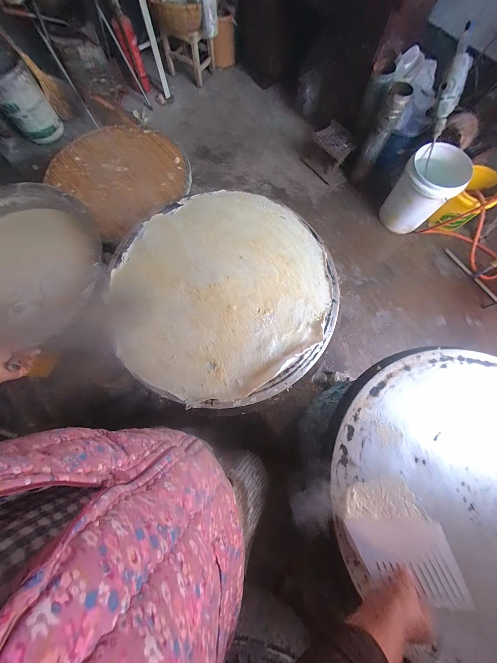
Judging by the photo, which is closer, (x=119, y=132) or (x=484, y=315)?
(x=119, y=132)

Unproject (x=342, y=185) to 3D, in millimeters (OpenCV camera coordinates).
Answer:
(691, -1078, 1697)

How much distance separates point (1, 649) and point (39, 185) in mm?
1082

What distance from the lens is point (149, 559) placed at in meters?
0.17

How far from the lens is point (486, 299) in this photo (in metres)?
1.42

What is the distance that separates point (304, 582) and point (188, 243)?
1433 millimetres

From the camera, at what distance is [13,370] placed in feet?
1.61

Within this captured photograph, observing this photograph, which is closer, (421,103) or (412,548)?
(412,548)

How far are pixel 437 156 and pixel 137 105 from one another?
82.41 inches

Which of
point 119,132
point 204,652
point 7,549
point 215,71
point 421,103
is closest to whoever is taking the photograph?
point 7,549

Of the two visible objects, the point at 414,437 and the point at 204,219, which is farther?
the point at 204,219

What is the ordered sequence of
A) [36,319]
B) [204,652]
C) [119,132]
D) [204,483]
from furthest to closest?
[119,132]
[36,319]
[204,483]
[204,652]

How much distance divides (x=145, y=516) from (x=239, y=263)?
555mm

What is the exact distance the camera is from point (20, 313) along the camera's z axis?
68.5cm

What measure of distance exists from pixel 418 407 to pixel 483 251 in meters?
1.50

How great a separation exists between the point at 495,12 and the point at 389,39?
46.0cm

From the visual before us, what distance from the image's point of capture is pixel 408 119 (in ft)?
4.81

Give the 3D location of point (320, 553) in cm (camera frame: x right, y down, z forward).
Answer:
(32.4, 99.4, 102.9)

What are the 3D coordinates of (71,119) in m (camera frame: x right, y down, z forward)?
(-1.410, -1.687, 1.829)

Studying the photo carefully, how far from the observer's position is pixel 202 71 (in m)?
1.87

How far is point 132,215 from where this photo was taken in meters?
1.02

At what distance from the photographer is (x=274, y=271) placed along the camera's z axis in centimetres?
63.0

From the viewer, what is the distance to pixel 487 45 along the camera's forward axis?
1.17 m
